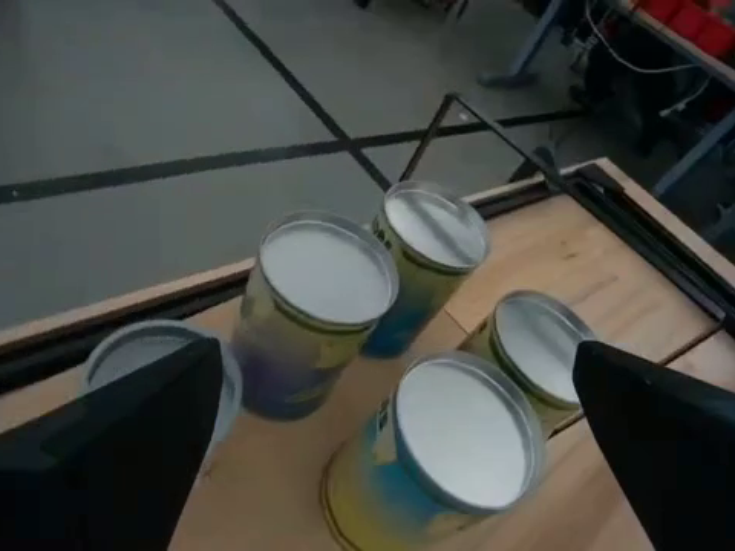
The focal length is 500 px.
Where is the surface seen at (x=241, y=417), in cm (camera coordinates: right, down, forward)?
(-6.9, 7.7, 26.8)

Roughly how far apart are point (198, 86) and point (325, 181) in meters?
0.686

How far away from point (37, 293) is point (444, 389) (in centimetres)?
131.2

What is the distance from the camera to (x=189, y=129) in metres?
1.856

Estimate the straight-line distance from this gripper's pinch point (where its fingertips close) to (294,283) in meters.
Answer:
0.115

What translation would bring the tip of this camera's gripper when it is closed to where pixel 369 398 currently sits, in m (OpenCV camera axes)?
(-0.007, 0.057, 0.199)

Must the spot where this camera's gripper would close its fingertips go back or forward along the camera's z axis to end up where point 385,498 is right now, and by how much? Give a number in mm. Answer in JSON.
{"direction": "forward", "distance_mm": 93}

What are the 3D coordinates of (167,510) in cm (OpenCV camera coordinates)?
(-3.4, 4.0, 8.3)

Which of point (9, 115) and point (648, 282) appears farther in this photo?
point (9, 115)

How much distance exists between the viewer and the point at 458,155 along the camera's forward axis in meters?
2.504

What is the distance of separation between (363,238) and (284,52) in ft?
8.468

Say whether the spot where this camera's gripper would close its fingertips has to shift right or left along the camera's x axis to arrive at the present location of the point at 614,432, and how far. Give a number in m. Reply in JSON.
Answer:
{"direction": "right", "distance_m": 0.037}

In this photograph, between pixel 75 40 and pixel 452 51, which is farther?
pixel 452 51

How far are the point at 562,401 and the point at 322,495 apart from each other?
131 millimetres

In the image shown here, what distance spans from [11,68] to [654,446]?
7.223ft

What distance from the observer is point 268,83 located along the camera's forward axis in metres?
2.286

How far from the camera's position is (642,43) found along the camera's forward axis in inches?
111.74

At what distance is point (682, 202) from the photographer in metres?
2.942

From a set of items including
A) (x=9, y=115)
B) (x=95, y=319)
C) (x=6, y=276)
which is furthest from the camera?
(x=9, y=115)

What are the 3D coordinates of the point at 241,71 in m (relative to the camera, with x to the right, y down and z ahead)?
(-0.580, -0.937, 2.269)

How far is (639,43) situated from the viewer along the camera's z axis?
2.853m

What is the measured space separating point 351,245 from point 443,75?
10.365 feet

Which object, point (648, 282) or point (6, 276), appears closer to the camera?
point (648, 282)

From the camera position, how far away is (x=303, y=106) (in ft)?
7.452

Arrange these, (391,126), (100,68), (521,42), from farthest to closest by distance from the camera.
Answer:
(521,42), (391,126), (100,68)

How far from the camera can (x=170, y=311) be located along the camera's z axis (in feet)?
1.059

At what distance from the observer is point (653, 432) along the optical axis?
0.270 feet
